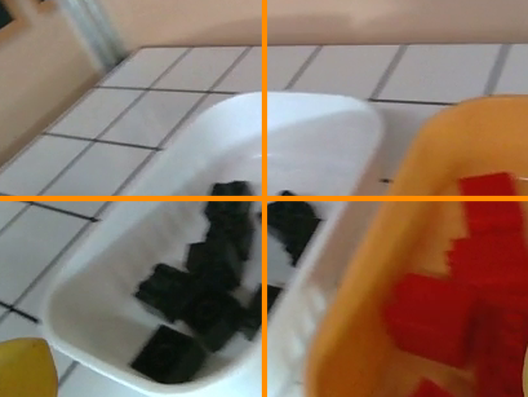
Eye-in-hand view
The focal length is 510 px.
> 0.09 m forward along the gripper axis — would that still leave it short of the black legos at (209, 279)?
Yes.
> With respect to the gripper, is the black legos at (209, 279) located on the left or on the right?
Left.
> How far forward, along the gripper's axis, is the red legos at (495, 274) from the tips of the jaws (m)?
0.148 m.
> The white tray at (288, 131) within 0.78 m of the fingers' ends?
Yes.
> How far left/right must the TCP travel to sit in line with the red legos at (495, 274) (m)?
Right by 0.113 m.
